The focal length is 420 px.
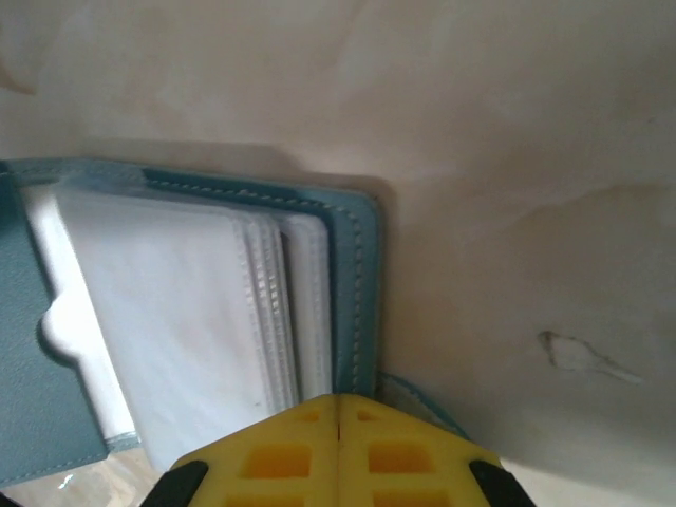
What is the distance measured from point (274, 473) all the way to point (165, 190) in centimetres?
6.2

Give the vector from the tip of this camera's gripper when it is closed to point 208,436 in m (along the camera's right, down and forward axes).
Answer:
(-0.035, 0.012, 0.015)

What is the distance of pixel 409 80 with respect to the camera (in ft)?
0.211

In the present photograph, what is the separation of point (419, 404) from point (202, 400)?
53mm

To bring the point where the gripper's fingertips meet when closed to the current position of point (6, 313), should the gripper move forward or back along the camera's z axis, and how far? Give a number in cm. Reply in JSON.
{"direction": "forward", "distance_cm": 2.3}

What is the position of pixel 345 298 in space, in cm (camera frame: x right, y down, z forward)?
(0.1, 0.8, 8.1)

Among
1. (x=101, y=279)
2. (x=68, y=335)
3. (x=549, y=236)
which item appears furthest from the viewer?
(x=68, y=335)

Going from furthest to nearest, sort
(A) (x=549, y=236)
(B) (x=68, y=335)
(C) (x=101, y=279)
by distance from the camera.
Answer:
1. (B) (x=68, y=335)
2. (C) (x=101, y=279)
3. (A) (x=549, y=236)

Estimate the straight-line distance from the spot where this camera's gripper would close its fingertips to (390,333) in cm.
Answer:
2.3

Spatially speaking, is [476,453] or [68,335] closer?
[476,453]

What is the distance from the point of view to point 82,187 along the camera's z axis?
0.311 ft

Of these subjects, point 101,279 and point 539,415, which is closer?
point 539,415

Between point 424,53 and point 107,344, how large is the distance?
4.22 inches

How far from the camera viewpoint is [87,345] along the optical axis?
12.6cm

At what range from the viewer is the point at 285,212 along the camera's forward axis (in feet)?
0.250

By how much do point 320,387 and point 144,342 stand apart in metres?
0.048

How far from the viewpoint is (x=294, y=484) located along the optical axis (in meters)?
0.058

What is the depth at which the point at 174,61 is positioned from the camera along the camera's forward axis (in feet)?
0.270

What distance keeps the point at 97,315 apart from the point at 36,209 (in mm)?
31

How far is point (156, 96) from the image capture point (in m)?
0.088

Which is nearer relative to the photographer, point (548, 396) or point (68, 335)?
point (548, 396)

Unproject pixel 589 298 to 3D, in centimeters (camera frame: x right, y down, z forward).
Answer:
(4.0, 0.6, 6.6)

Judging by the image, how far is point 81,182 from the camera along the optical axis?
0.098 metres

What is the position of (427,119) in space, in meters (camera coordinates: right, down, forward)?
(0.014, -0.022, 0.066)

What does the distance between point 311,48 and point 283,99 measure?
10mm

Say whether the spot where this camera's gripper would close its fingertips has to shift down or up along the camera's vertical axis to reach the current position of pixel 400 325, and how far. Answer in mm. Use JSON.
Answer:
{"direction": "up", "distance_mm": 22}

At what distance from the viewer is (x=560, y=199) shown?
0.203 feet
